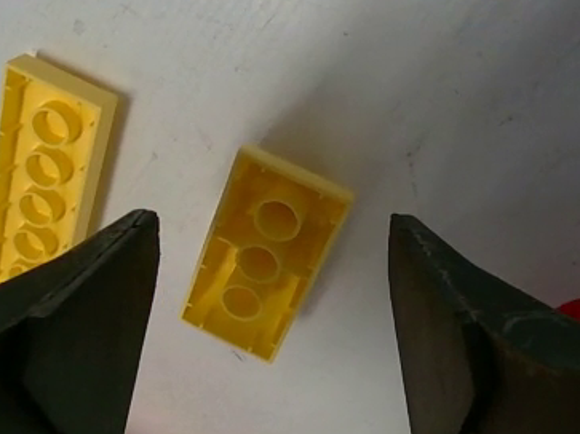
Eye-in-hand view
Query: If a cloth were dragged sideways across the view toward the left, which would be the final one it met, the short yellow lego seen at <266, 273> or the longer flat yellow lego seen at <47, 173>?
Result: The longer flat yellow lego.
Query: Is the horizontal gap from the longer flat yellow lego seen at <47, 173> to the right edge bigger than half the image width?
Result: Yes.
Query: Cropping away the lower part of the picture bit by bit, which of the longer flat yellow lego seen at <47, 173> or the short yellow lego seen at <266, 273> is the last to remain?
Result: The longer flat yellow lego.
